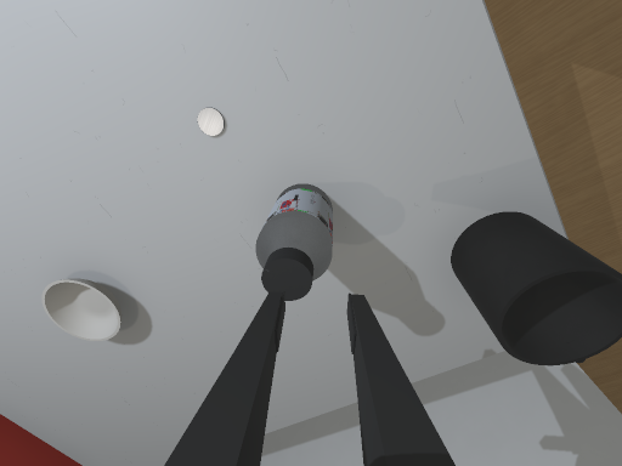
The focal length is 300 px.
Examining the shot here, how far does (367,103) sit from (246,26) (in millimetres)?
103

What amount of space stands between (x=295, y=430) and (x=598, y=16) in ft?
4.853

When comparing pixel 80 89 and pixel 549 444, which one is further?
pixel 549 444

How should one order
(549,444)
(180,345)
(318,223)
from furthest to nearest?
1. (549,444)
2. (180,345)
3. (318,223)

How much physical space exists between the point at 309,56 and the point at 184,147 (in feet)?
0.412

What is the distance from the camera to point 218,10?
208mm

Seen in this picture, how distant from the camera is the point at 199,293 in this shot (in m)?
0.319

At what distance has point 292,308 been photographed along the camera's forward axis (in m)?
0.320

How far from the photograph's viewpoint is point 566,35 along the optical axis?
935mm

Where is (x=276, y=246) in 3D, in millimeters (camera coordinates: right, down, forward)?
(-21, 9, 182)

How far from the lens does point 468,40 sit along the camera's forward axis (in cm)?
20.5

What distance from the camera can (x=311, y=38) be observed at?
0.692 ft

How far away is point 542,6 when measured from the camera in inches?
35.74

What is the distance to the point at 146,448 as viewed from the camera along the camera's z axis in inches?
18.20

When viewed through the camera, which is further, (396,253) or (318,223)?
(396,253)

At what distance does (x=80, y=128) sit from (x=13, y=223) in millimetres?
139

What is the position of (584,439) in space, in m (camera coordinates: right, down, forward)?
(0.390, 0.295, 0.421)

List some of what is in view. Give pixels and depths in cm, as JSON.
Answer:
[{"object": "mug", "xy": [552, 306], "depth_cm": 24.5}, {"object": "bowl", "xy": [83, 308], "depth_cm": 33.6}, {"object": "coin", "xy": [210, 121], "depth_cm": 23.9}, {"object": "bottle", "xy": [295, 240], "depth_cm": 18.1}]
